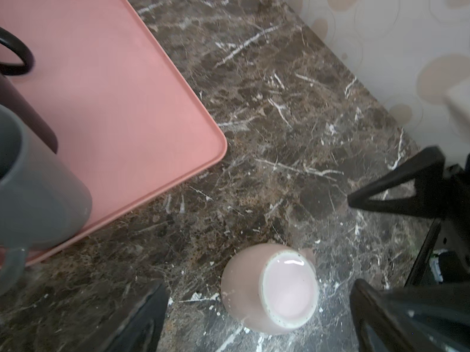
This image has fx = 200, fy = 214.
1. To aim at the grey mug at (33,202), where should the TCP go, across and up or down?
16.0 cm to the left, then 0.9 cm up
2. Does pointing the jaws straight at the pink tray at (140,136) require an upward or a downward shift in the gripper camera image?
up
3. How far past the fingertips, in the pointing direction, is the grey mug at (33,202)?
6.2 cm
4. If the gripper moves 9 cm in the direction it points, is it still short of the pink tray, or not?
yes
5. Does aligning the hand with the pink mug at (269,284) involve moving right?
yes
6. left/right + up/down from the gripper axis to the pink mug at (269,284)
1.0 cm to the right, then 5.3 cm down
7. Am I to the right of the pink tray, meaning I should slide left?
yes
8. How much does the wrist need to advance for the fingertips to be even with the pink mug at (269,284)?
4.3 cm
